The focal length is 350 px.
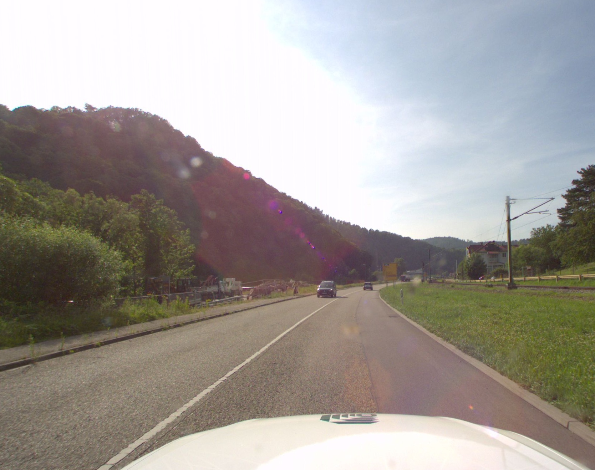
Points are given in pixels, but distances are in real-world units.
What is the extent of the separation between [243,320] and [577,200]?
65.3 meters

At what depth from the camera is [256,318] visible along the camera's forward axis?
15686 mm

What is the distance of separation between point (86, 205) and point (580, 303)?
1445 inches

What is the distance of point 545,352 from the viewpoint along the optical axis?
5.63 metres

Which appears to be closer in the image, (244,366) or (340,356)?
(244,366)

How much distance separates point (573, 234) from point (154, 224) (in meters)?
60.5

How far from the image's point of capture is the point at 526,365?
4.92 metres

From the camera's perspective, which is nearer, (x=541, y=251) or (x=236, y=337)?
(x=236, y=337)

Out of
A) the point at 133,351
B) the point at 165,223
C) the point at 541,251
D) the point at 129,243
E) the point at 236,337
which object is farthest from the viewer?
the point at 541,251

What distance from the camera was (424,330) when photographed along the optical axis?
9.93 metres

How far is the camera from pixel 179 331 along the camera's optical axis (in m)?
12.0

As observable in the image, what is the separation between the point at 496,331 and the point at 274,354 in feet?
18.3

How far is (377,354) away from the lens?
715cm

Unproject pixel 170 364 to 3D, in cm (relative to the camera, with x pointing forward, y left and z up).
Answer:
(689, 244, -252)

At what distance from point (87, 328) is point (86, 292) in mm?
3000

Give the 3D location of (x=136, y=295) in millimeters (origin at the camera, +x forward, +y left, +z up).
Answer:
(16536, 7118, -2787)

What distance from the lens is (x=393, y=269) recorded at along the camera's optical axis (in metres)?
58.3

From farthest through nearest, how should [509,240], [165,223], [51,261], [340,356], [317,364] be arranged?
[165,223]
[509,240]
[51,261]
[340,356]
[317,364]

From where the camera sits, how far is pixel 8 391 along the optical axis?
5414mm

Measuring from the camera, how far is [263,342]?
9.19 meters

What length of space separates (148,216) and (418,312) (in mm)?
43281

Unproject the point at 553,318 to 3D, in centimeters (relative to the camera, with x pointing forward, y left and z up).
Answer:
(928, -776, -246)

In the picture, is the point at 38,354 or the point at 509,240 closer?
the point at 38,354
